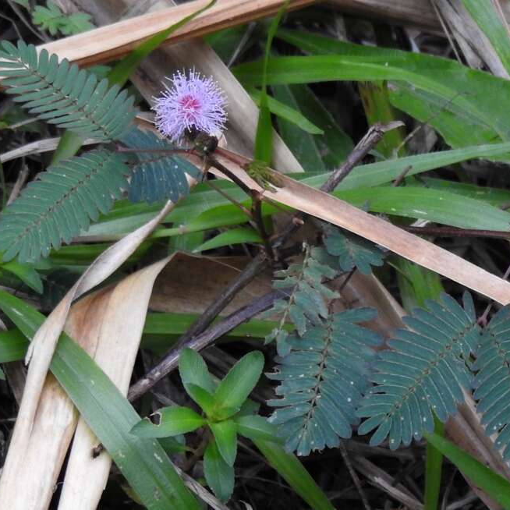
Prompt: Depth estimate for the bipinnate leaf near column 64, row 92, please. Answer in mm. Use a full sentence.
Response: Seen from the camera, the bipinnate leaf near column 64, row 92 lies at a depth of 313 mm.

Prompt: Depth reading at the small green plant near column 214, row 416 in mm? Use a full sentence.
Response: The z-distance from the camera to the small green plant near column 214, row 416 is 308 mm.

Prompt: The bipinnate leaf near column 64, row 92 and the broad green leaf near column 353, row 180: distance in mm? Use a full sentence.
Response: Measured point to point, the bipinnate leaf near column 64, row 92 and the broad green leaf near column 353, row 180 are 91 mm apart.

Prompt: Could you tell me how far apart the brown twig near column 203, row 341 and the small green plant near column 214, row 416 really are in mm? Use a full sentence.
Response: The brown twig near column 203, row 341 and the small green plant near column 214, row 416 are 27 mm apart.

Prompt: farther from camera: the spot at column 105, row 432 or the spot at column 317, row 40? Use a full sentence.
Response: Of the spot at column 105, row 432 and the spot at column 317, row 40, the one farther from the camera is the spot at column 317, row 40.

Prompt: Say the depth of the broad green leaf near column 353, row 180. Answer in mm. Use a full sentence.
Response: In camera coordinates, the broad green leaf near column 353, row 180 has a depth of 354 mm.

Prompt: Could you estimate how far the brown twig near column 203, row 341 is from the camera in mm? Use a full sentence.
Response: Relative to the camera, the brown twig near column 203, row 341 sits at a depth of 327 mm.

Prompt: please estimate depth for the spot at column 84, row 334
Answer in mm. Use a full sentence.
Response: The range from the camera to the spot at column 84, row 334 is 328 mm.

